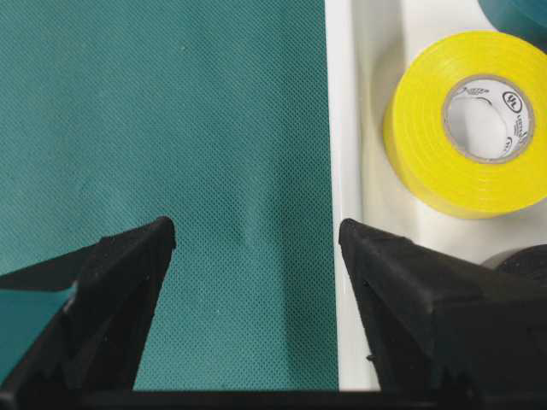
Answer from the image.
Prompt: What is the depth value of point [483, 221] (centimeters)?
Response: Depth: 22.7 cm.

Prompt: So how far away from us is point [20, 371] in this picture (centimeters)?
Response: About 7.7 cm from the camera.

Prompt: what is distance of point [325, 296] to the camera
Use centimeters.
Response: Its depth is about 22.1 cm.

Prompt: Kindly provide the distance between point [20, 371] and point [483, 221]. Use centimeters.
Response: ~19.4 cm

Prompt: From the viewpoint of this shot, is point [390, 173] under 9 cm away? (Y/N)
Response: N

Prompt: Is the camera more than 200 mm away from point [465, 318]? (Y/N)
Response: N

